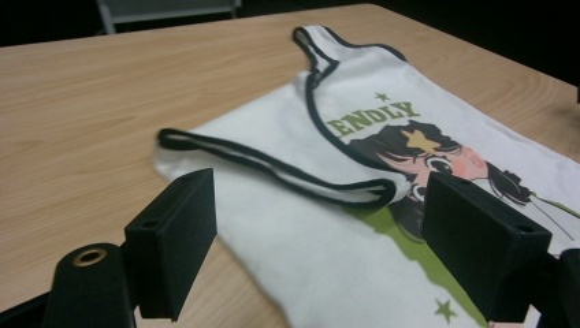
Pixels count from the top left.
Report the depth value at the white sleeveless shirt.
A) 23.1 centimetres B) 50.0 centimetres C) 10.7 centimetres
A
